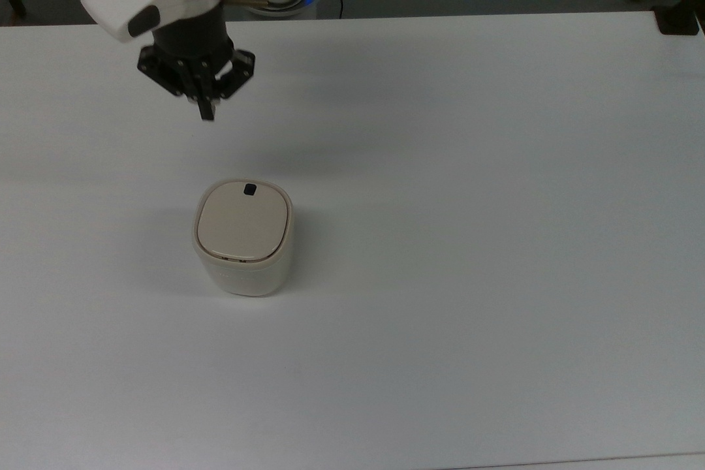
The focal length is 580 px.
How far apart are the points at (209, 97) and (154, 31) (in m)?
0.113
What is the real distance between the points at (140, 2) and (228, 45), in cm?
13.4
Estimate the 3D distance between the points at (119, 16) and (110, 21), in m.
0.008
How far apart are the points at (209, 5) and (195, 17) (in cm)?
2.3
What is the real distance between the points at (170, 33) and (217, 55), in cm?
6.6
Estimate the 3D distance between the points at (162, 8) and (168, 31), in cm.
4.6
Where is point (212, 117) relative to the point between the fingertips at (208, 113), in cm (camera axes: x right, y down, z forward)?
0.6, 0.6, -0.8
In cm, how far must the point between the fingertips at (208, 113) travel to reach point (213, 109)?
1.9
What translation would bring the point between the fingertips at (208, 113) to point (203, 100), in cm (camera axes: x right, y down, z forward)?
0.0, -0.9, -2.8
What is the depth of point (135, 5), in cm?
49.2
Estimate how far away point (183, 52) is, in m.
0.571
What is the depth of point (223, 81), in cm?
66.2
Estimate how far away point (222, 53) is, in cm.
60.7
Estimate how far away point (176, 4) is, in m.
0.508
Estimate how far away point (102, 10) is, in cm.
49.6
